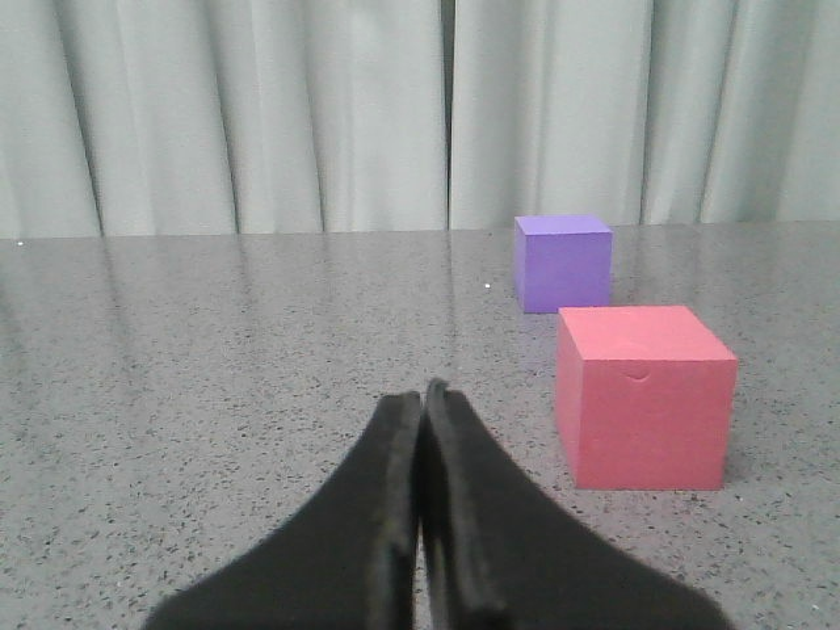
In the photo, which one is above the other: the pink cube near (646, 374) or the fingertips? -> The pink cube near (646, 374)
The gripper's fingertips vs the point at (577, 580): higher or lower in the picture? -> Higher
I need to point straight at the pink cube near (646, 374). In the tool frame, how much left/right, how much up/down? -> Right: 3.6 in, down: 2.0 in
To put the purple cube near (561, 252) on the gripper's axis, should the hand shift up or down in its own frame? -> Down
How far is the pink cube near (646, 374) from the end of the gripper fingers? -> Approx. 6.6 in
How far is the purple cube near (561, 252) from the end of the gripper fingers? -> Approx. 14.0 in
